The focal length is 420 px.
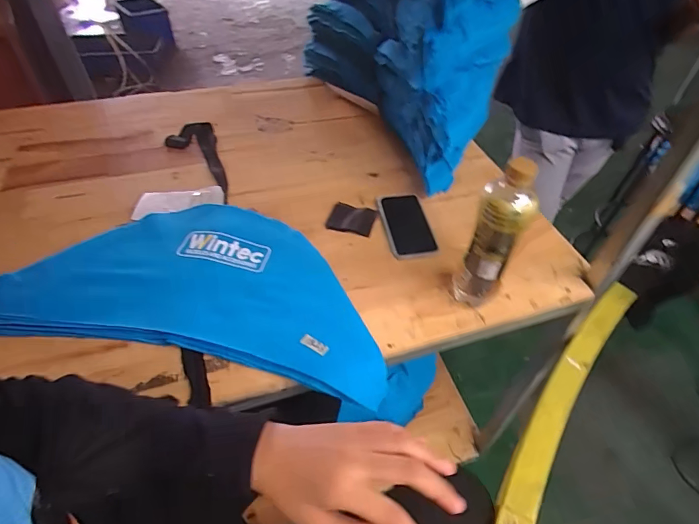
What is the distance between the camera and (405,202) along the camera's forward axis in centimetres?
72.0

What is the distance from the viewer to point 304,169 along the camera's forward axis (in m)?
0.776

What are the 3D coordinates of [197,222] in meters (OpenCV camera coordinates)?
(-0.227, -0.059, 0.633)

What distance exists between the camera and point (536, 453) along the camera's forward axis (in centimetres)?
54.8

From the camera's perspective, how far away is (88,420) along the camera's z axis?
35.7 cm

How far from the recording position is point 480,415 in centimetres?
129.7

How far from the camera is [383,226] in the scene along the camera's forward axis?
69.5 cm

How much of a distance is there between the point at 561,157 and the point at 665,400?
0.813 m

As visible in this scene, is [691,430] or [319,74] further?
[691,430]

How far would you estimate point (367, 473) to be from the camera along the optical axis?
12.11 inches

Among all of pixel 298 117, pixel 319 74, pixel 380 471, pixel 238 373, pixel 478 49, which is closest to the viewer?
pixel 380 471

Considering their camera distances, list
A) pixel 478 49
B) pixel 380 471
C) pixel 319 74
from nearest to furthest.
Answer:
pixel 380 471
pixel 478 49
pixel 319 74

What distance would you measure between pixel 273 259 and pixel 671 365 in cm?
137.8

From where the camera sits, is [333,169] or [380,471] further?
[333,169]

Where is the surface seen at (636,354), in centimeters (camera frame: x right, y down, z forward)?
(88.4, 28.4, 124.7)

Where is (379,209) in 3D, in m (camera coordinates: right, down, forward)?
(0.052, -0.090, 0.714)

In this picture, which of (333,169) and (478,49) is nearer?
(478,49)

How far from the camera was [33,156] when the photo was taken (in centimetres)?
79.6

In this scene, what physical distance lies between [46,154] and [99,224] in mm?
241

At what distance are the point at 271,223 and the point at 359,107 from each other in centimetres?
42.4

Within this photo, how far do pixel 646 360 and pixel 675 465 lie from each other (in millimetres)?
296

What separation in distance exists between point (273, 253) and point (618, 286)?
0.613 metres

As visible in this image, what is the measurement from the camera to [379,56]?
81.0cm
